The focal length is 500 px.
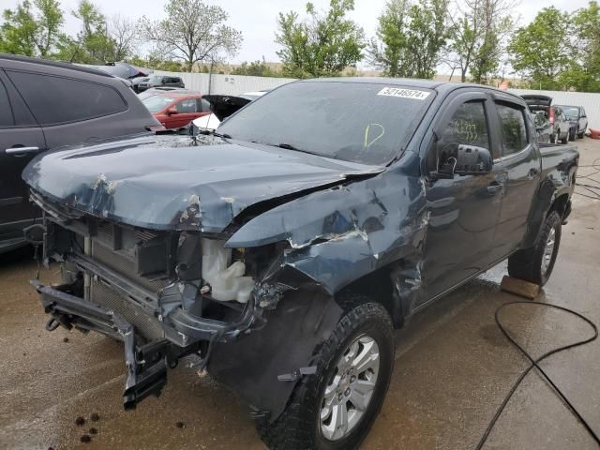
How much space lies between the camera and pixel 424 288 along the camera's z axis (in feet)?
10.1

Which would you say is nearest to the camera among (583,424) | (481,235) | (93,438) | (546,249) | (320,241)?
(320,241)

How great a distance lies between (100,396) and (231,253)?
4.88ft

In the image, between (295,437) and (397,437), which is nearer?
(295,437)

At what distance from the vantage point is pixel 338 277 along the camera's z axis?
2072 mm

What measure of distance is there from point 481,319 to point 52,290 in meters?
3.56

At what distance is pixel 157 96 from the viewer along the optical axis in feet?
42.2

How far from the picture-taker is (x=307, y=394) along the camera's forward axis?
7.04ft

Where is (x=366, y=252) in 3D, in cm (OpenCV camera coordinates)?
(30, 12, 225)

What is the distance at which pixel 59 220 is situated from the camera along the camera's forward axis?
8.13 ft

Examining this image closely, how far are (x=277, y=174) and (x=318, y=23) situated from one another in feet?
124

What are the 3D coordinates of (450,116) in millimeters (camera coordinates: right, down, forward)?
(954, -687, 3170)

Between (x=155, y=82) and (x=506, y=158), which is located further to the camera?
(x=155, y=82)

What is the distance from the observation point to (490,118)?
377 cm

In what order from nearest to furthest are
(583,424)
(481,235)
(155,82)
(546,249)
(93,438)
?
(93,438)
(583,424)
(481,235)
(546,249)
(155,82)

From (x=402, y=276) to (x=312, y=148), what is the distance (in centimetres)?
97

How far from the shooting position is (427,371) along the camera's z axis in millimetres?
3527

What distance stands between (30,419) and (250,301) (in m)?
1.63

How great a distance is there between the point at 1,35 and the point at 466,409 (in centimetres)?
4574

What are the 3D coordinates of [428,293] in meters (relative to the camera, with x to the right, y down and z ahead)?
(0.82, 0.44, 3.19)

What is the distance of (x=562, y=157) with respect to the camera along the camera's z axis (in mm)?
5066

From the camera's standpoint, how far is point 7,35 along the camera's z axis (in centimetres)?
3797

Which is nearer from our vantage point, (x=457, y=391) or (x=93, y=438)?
(x=93, y=438)
